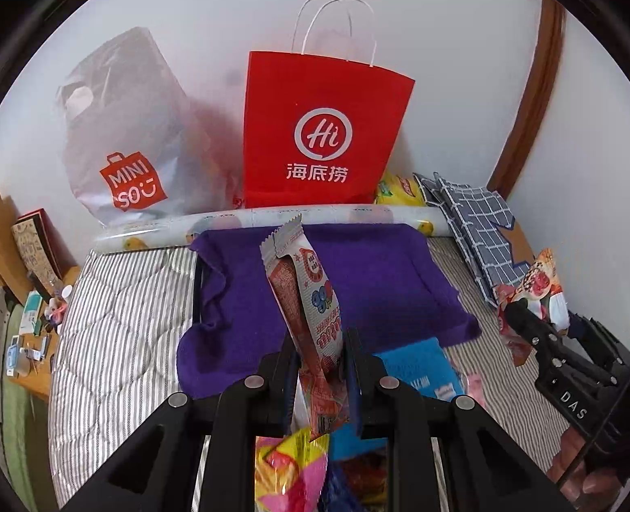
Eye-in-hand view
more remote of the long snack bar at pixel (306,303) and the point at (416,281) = point at (416,281)
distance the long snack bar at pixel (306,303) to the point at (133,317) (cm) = 28.7
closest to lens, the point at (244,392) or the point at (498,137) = point at (244,392)
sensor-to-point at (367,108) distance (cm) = 30.7
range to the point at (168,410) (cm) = 5.3
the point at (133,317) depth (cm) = 25.1
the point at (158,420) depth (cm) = 4.9
